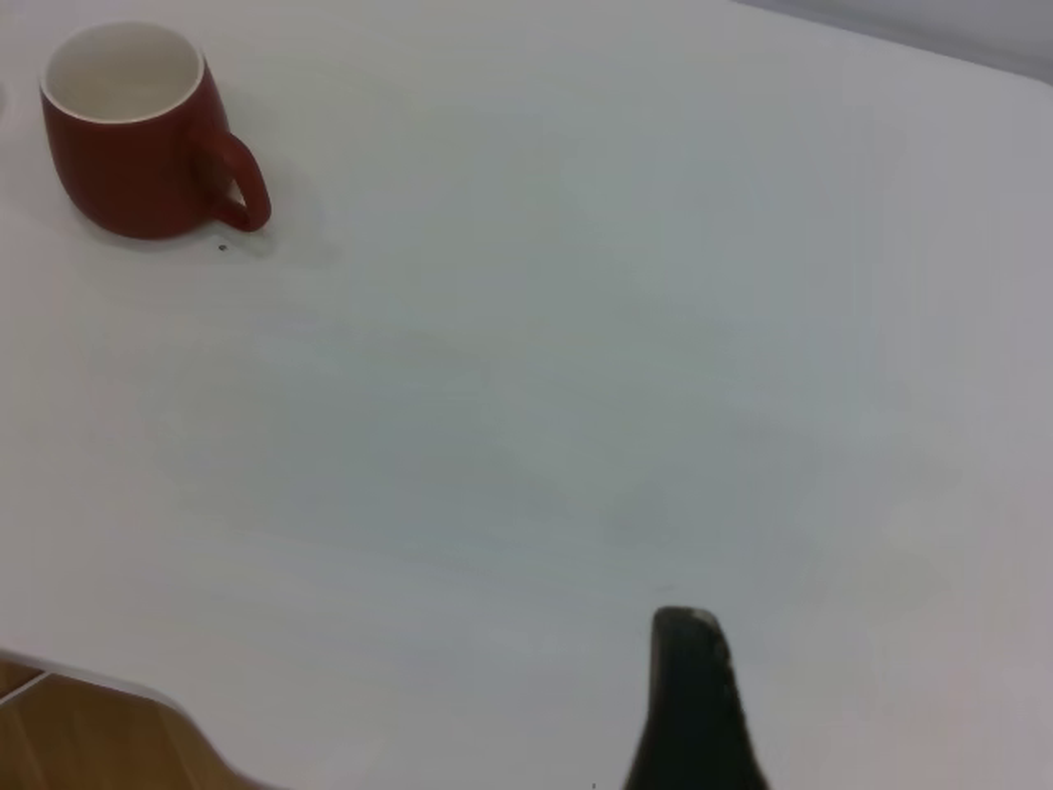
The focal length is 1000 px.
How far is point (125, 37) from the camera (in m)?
0.54
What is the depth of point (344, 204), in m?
0.59
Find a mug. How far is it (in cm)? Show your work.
Location: (142, 142)
Opposite edges: (61, 183), (222, 104)
Size in the image = √((222 − 61)² + (183 − 104)²) = 179 px
Real size ≈ 9.5 cm
Depth = focal length × real size ÷ size in the image = 1000 × 9.5 ÷ 179 = 53.1 cm
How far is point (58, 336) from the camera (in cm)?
53.3
